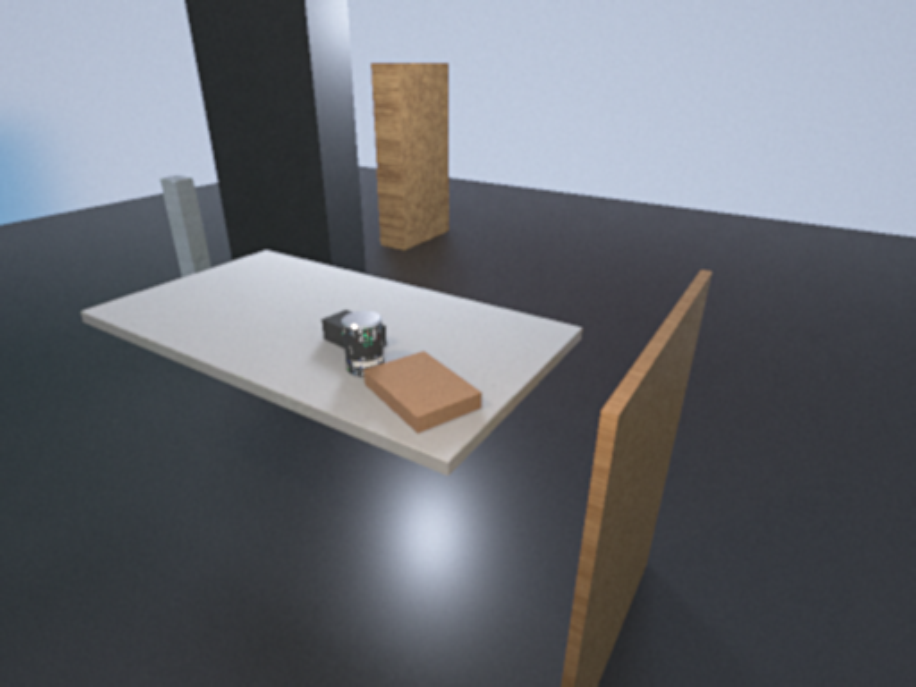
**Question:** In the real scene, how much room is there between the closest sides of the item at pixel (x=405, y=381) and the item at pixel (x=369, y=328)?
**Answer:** 0.016 m.

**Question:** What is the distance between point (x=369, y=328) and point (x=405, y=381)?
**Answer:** 0.122 m.

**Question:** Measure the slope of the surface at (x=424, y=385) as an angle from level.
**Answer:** 0 degrees.

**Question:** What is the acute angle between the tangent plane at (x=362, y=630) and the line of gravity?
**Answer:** 90 degrees.

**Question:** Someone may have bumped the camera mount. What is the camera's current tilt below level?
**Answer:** 27 degrees.

